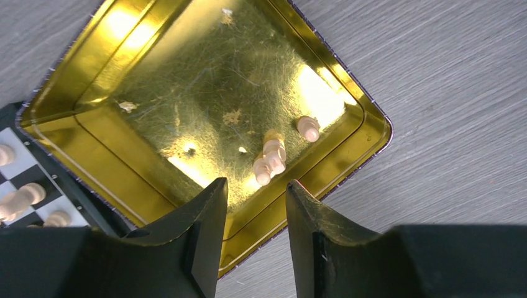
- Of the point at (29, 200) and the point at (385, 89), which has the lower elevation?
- the point at (385, 89)
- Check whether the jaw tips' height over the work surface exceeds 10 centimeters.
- no
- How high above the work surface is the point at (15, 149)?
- ~1.7 centimeters
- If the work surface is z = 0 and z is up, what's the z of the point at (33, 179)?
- ~1.7 centimeters
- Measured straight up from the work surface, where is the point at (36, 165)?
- ~1.7 centimeters
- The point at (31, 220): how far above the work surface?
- ~1.7 centimeters
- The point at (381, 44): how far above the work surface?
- ~0.0 centimeters
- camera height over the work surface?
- ~21.2 centimeters
